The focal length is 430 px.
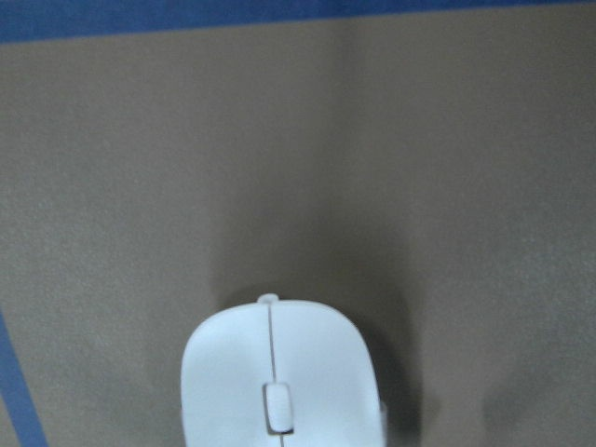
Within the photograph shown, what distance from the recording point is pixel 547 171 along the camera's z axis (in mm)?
129

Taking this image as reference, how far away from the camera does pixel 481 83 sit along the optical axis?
0.395 ft

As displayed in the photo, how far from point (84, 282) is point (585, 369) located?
0.576ft

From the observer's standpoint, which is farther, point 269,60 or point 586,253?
point 586,253

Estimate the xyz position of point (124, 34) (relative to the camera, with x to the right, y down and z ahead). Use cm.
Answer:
(-4.7, -5.1, 11.6)

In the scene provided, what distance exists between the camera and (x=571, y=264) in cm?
14.0

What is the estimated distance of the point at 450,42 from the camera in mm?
117

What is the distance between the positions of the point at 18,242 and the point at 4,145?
0.102ft

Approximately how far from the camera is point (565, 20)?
0.115 meters

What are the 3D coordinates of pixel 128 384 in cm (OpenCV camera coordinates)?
(-6.1, 5.7, 15.5)

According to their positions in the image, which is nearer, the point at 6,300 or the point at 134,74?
the point at 134,74

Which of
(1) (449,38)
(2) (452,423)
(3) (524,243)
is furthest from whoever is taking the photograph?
(2) (452,423)

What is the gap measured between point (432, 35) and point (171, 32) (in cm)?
7.0

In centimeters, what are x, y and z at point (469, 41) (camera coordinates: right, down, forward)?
(4.6, -5.0, 11.7)

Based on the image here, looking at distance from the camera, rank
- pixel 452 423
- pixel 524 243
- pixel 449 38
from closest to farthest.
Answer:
pixel 449 38 < pixel 524 243 < pixel 452 423

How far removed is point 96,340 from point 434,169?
4.94 inches

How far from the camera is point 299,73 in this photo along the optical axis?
11.9 cm

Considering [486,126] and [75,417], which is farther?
[75,417]

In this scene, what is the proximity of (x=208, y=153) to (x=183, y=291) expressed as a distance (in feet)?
0.153

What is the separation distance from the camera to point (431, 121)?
0.406ft

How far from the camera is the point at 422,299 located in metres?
0.143

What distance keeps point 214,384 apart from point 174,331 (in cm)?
3.0

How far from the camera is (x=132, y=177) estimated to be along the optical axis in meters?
0.129
